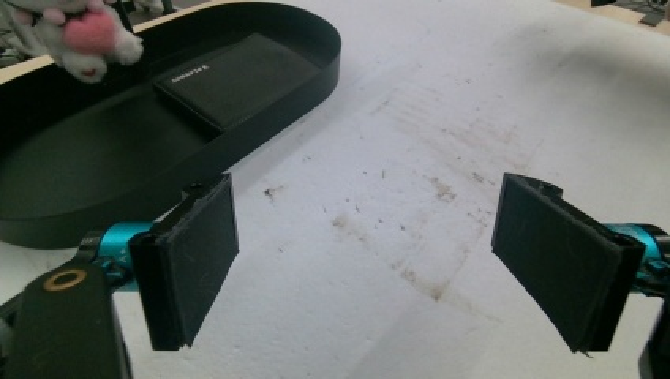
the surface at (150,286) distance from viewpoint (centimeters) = 6.8
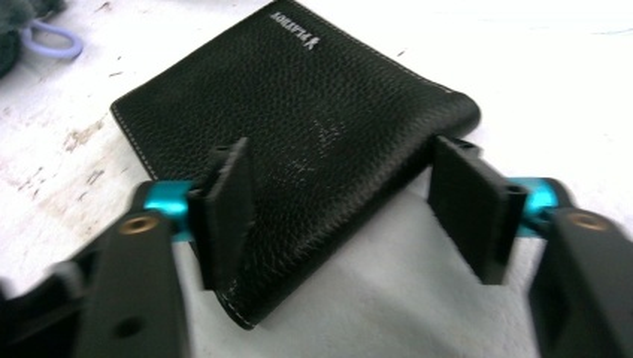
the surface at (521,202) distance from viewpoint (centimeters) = 6.1
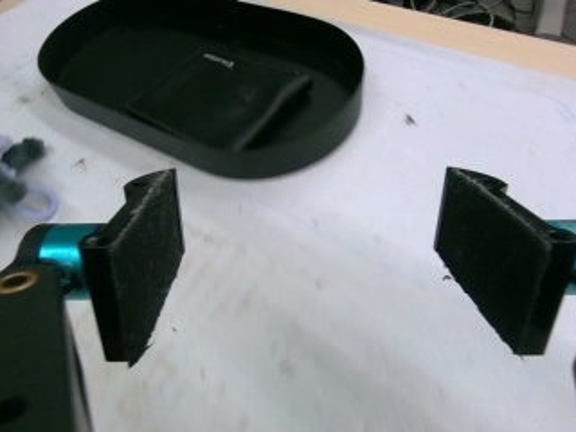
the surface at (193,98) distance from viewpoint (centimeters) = 29.6
